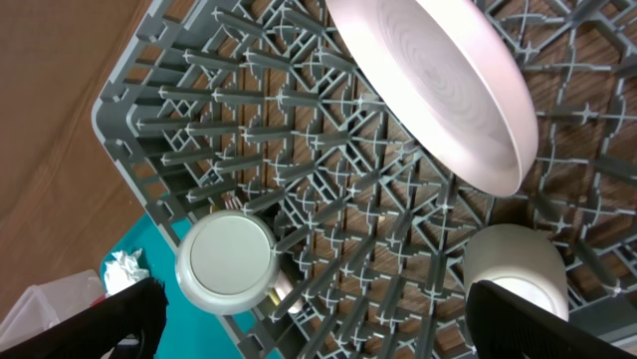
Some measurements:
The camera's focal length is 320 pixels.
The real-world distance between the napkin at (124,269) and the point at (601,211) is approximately 61 cm.
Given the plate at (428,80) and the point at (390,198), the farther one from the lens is the point at (390,198).
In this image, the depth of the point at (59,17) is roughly 42 cm.
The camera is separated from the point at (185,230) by 39 cm.
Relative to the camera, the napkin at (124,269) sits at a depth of 52 cm.
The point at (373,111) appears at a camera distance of 33 cm.
